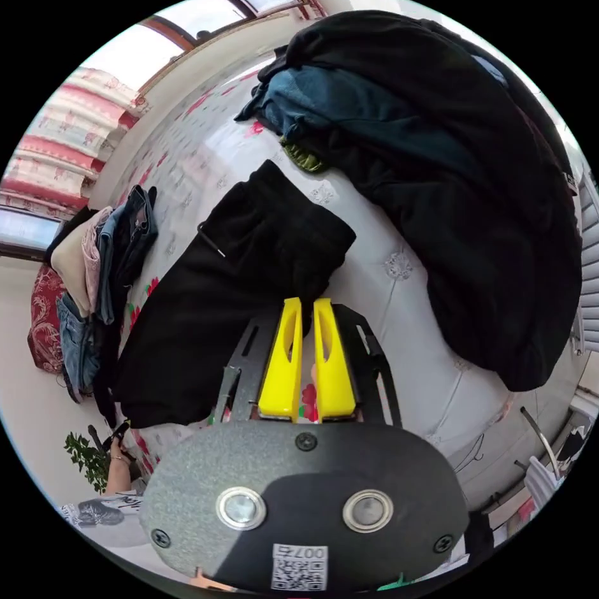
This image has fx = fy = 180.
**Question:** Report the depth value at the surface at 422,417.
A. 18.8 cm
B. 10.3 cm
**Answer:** A

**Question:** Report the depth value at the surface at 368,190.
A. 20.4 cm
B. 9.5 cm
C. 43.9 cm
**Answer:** A

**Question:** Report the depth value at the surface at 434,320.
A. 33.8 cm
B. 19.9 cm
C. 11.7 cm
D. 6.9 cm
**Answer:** B

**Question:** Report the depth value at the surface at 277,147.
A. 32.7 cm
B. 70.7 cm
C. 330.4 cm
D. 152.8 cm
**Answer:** A

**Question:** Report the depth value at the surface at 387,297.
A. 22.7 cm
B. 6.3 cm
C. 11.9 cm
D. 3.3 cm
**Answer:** A

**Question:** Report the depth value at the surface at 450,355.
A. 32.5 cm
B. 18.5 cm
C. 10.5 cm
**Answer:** B

